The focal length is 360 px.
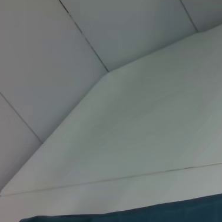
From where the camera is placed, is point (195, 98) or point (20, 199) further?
point (20, 199)

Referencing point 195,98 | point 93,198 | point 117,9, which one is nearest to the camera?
point 93,198

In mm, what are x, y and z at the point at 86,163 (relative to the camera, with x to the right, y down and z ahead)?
(-52, 109, 743)

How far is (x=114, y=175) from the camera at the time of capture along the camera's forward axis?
621 millimetres

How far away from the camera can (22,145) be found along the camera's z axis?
3.330ft

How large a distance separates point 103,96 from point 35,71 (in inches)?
8.57

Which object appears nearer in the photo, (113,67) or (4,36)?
(4,36)

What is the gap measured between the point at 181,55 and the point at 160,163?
1.563ft

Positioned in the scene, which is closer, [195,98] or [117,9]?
[195,98]

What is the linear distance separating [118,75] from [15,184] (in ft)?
1.63

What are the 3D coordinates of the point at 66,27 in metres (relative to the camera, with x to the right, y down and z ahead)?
(-0.146, -0.275, 1.194)

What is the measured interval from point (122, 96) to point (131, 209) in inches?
20.35

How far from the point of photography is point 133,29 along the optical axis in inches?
44.22

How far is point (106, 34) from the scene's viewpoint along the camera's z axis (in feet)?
3.90

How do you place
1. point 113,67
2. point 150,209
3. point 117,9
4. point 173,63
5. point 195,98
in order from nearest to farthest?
point 150,209 < point 195,98 < point 173,63 < point 117,9 < point 113,67

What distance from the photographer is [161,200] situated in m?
0.48

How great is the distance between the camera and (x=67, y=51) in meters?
1.18

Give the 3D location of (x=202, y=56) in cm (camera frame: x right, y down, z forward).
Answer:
(22.0, -13.1, 85.4)

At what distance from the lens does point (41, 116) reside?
42.30 inches

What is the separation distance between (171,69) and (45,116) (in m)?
0.41

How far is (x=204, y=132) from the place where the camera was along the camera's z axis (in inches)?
21.89

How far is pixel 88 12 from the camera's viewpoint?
1.17m

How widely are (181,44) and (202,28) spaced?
3.06 inches
